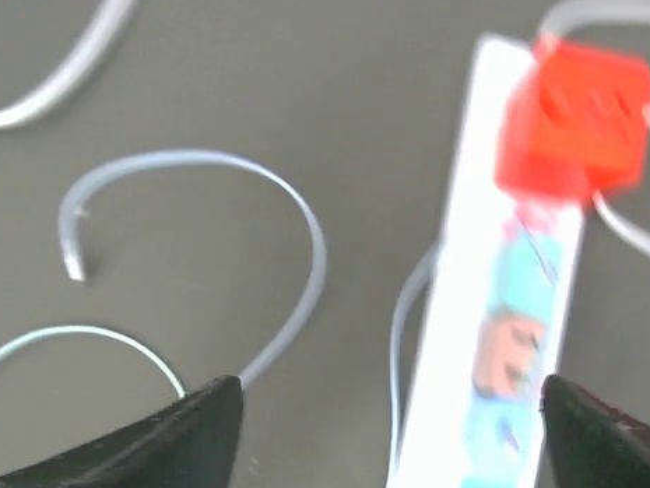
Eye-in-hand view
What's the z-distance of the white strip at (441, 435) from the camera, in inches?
Along the camera's viewing axis, the white strip at (441, 435) is 12.0 in out.
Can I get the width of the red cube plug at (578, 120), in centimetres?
The real-world width of the red cube plug at (578, 120) is close to 7.7 cm.
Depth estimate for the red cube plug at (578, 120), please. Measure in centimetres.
The red cube plug at (578, 120) has a depth from the camera of 26.2 cm.
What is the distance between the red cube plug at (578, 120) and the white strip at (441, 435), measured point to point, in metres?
The actual distance between the red cube plug at (578, 120) and the white strip at (441, 435) is close to 0.178 m.
